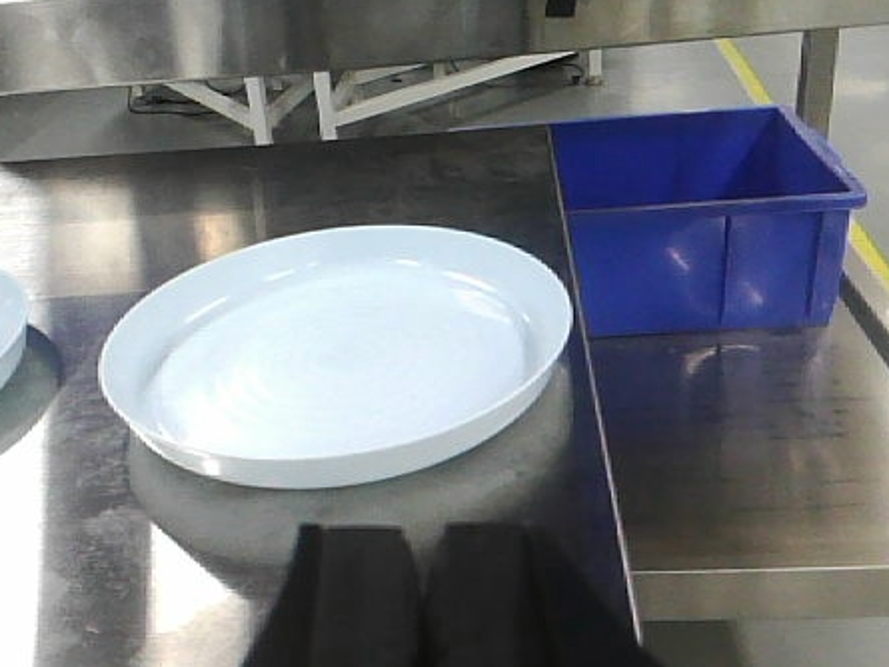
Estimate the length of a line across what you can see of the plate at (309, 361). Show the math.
Real span ≈ 17.3 cm
Edge pixels: (104, 391), (570, 324)
Span in pixels = sqrt((570 - 104)^2 + (391 - 324)^2) = 471 px
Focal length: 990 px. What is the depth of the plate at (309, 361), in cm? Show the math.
Depth = focal length * real span / span in pixels = 990 * 17.3 / 471 = 36.4 cm
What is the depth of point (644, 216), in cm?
111.0
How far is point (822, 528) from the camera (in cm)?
86.6
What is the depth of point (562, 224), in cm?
49.3
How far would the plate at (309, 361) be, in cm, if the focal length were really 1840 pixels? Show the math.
Depth = focal length * real span / span in pixels = 1840 * 17.3 / 471 = 67.6 cm
